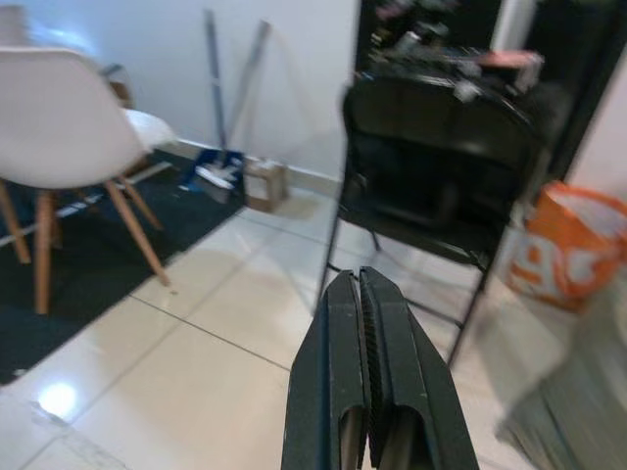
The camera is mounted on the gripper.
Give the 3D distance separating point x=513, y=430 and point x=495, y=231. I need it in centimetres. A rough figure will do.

Around 45 centimetres.

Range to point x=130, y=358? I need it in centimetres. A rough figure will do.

Around 103 centimetres.

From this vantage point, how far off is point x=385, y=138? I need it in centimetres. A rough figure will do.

Around 92 centimetres.

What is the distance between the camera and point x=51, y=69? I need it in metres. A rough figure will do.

Around 0.88 metres.

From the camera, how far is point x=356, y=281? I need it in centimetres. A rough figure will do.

Around 11 centimetres.

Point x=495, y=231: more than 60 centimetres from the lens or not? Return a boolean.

True

